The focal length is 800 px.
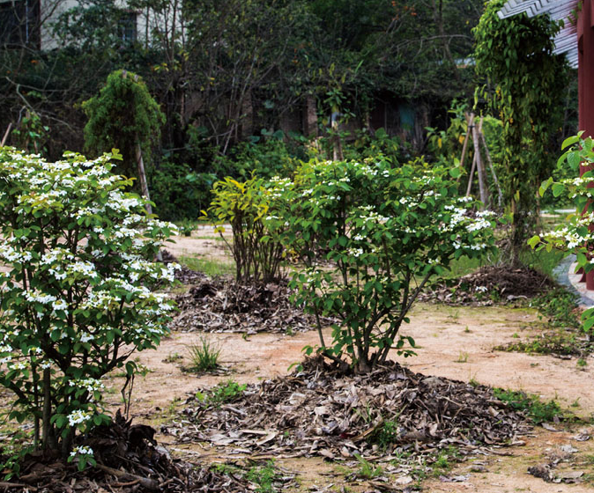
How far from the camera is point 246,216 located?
893cm

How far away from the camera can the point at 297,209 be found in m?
5.54

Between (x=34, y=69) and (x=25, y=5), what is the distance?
240cm

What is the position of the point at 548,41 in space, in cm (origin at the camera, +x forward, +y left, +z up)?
(929, -299, 243)

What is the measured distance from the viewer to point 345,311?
17.6 feet

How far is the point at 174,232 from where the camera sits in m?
3.79

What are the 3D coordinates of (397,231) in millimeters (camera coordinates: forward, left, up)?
(5050, -640, 99)

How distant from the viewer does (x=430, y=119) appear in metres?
24.6

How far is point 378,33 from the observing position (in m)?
23.7

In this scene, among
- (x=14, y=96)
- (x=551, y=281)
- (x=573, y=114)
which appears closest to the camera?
(x=551, y=281)

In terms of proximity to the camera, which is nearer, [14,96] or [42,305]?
[42,305]

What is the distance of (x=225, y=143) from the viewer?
1990 cm

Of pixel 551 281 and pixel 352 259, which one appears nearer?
pixel 352 259

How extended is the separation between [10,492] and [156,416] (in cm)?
175

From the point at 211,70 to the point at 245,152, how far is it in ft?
7.20

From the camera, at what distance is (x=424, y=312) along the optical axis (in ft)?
28.9

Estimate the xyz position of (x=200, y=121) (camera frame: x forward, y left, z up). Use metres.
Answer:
(20.49, 2.47, 3.20)

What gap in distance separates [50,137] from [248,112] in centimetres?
536

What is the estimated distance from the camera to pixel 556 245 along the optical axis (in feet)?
9.28

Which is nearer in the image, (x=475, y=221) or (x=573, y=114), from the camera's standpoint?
(x=475, y=221)

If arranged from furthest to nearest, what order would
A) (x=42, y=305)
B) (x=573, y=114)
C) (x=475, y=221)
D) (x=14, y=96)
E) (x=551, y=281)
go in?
1. (x=573, y=114)
2. (x=14, y=96)
3. (x=551, y=281)
4. (x=475, y=221)
5. (x=42, y=305)

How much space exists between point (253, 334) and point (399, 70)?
56.1ft

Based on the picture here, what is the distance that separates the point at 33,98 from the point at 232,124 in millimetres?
4744
